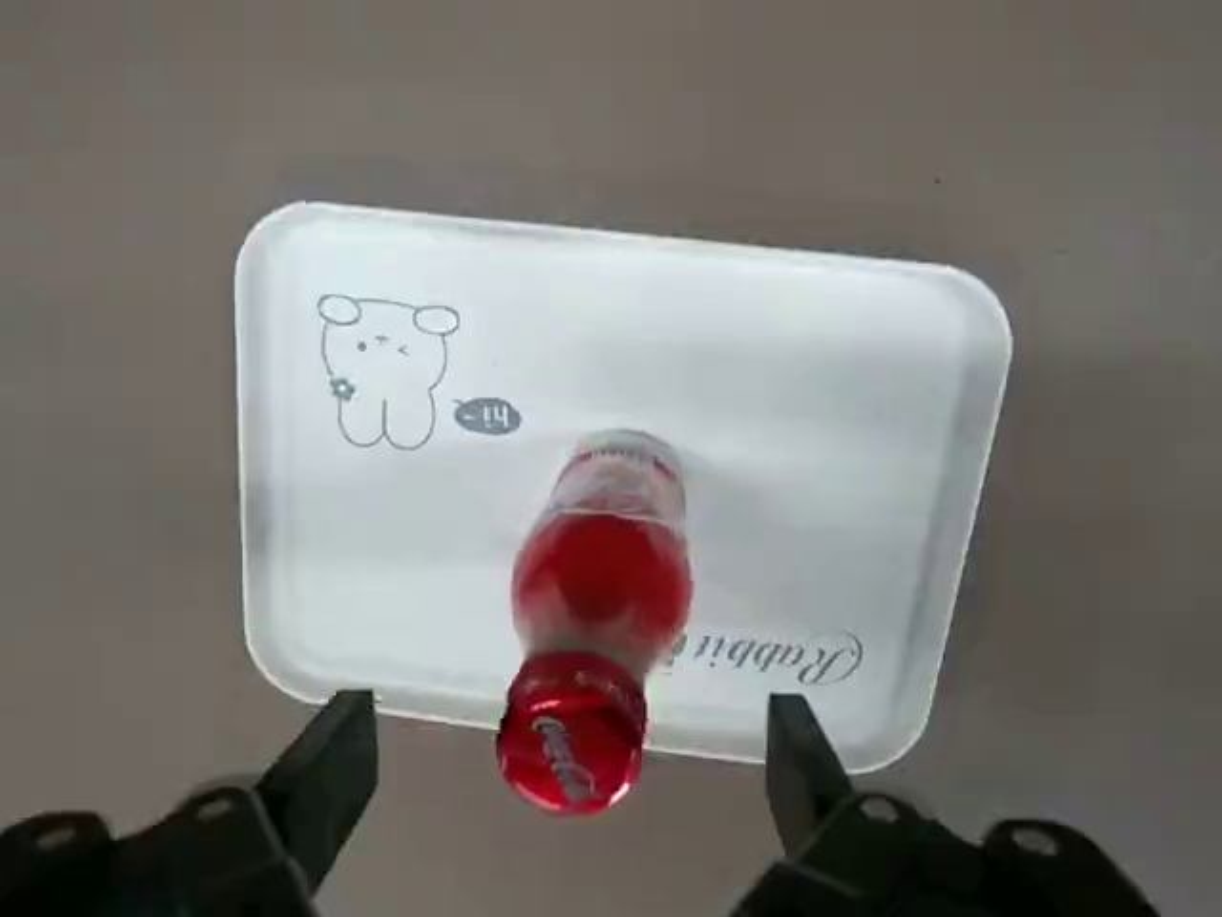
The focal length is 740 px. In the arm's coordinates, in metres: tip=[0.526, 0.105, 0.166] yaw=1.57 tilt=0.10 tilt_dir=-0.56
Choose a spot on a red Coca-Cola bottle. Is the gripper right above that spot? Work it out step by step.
Red Coca-Cola bottle: at (583, 612)
Spot straight below the gripper: (575, 709)
Error right in the image ≈ 0.000 m
Error up in the image ≈ 0.015 m
Image right, in the arm's axes = (cos(yaw), sin(yaw)) = (cos(1.57), sin(1.57)) = (0.001, 1.000)
Image up, in the arm's axes = (-sin(yaw), cos(yaw)) = (-1.000, 0.001)
Move = error right × image right + error up × image up = 0.000 × (0.001, 1.000) + 0.015 × (-1.000, 0.001) = (-0.015, 0.000) m
Target = tip + move = (0.526, 0.105) + (-0.015, 0.000) = (0.511, 0.105) m
Distance to move = √((-0.015)² + 0.000²) = 0.015 m
Lined up (within 0.02 m)? 0.015 < 0.02, so yes
